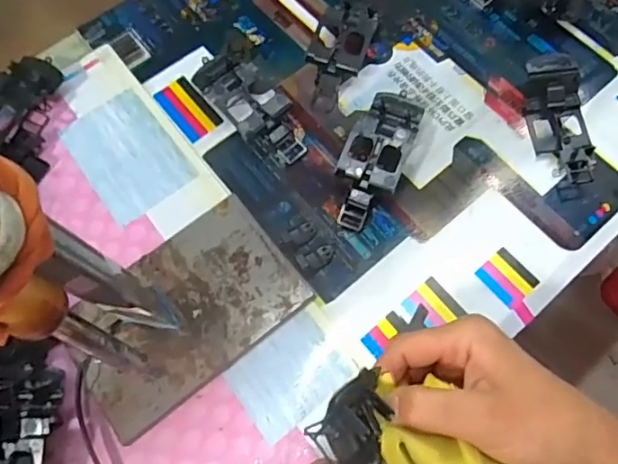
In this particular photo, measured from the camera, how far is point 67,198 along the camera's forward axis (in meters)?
0.427

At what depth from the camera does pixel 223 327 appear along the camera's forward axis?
0.372m

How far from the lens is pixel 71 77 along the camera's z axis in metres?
0.463

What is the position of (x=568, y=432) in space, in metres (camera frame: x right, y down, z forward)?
(0.128, 0.098, 0.258)

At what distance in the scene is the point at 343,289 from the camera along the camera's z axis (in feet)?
1.257

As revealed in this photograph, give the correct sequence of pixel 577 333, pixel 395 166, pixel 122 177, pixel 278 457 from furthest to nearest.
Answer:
pixel 577 333 → pixel 122 177 → pixel 395 166 → pixel 278 457

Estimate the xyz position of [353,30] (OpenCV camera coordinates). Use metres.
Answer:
(0.037, -0.164, 0.421)

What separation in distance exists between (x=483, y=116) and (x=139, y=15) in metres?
0.316

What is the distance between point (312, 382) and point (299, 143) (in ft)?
0.586

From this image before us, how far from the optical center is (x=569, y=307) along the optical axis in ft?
3.439

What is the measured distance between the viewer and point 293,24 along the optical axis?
465 mm

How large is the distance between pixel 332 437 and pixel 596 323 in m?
0.986

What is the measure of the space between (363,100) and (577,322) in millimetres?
839

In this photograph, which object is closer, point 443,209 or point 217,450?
point 217,450

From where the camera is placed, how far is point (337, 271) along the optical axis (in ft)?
1.268

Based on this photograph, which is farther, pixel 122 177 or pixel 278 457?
pixel 122 177

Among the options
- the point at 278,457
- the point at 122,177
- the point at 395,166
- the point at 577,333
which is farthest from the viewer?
the point at 577,333

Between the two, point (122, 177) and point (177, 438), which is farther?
point (122, 177)

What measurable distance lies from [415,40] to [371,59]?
0.143 ft

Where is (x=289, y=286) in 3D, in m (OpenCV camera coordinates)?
(-0.012, 0.037, 0.376)

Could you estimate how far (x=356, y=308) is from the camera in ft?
1.240

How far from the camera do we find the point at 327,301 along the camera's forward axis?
38.1 cm

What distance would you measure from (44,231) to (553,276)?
12.65 inches
